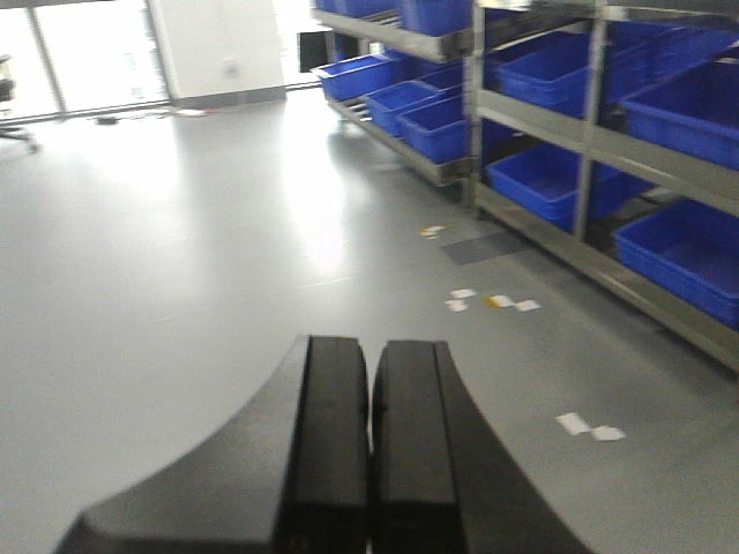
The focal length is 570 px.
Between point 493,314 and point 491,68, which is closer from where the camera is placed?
point 493,314

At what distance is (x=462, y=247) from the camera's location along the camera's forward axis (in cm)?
223.1

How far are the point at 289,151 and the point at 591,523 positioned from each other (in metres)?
2.687

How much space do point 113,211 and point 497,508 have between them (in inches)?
117.45

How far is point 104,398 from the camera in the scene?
1603 mm

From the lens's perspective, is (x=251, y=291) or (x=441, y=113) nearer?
(x=251, y=291)

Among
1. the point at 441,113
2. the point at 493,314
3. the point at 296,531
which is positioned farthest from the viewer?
the point at 441,113

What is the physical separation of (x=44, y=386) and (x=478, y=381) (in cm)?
123.4

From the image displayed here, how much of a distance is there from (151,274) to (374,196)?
1082 mm

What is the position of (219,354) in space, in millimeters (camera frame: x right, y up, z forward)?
(-417, -315, 1749)

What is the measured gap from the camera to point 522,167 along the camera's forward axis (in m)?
2.232

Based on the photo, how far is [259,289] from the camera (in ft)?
6.800

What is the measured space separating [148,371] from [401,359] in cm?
174.0

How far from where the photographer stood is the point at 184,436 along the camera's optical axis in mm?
1461

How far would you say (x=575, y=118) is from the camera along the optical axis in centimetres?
175.8

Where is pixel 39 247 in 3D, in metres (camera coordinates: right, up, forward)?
(-1.358, 0.017, 2.477)

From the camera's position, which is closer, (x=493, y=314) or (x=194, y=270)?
(x=493, y=314)

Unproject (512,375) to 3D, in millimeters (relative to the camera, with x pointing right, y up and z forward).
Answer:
(427, -342, 1583)

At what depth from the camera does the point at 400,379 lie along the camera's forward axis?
0.337 feet

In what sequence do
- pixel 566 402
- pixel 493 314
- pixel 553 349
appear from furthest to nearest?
pixel 493 314 > pixel 553 349 > pixel 566 402

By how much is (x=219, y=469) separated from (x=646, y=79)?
6.540ft

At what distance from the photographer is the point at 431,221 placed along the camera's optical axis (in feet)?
8.089

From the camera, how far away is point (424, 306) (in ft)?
6.242
